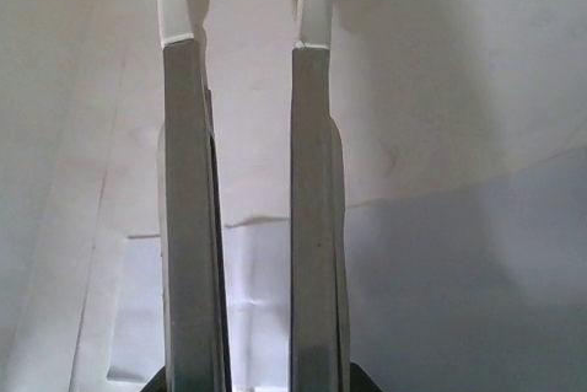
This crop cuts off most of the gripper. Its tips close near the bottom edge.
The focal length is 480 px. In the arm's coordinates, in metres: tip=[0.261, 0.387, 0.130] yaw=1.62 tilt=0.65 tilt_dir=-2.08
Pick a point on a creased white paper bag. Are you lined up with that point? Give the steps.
Creased white paper bag: pixel (499, 92)
Where the gripper would land if lowered vertically: (260, 388)
Offset right in the picture ≈ 0.024 m
Offset up in the picture ≈ 0.066 m
Picture right, in the arm's axes = (cos(yaw), sin(yaw)) = (cos(1.62), sin(1.62)) = (-0.049, 0.999)
Picture up, in the arm's axes = (-sin(yaw), cos(yaw)) = (-0.999, -0.049)
Move = offset right * picture right + offset up * picture up = 0.024 * (-0.049, 0.999) + 0.066 * (-0.999, -0.049) = (-0.067, 0.021) m
Goal = tip + move = (0.261, 0.387) + (-0.067, 0.021) = (0.194, 0.408) m
Distance to move = sqrt((-0.067)^2 + 0.021^2) = 0.070 m
Lined up (within 0.02 m)? 0.070 >= 0.02, so no
